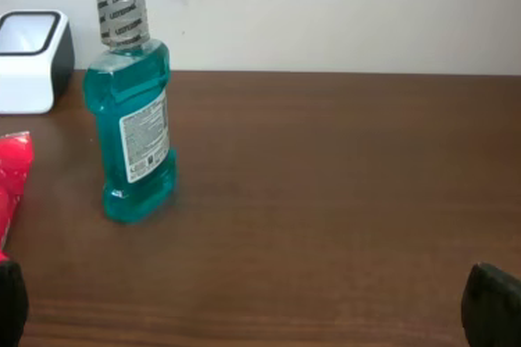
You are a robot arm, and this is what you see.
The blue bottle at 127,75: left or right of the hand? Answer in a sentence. To reach the blue bottle at 127,75, the hand has to go left.
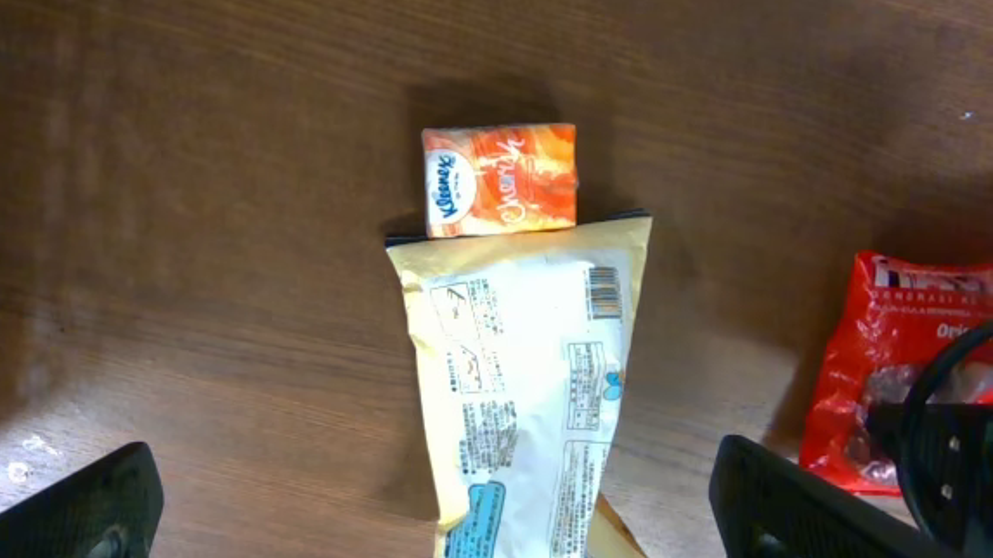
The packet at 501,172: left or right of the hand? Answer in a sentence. To reach the packet at 501,172, the hand has to go right.
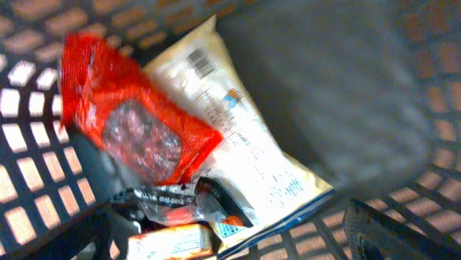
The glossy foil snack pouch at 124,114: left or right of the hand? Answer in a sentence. To reach the glossy foil snack pouch at 124,114, the hand has to go left.
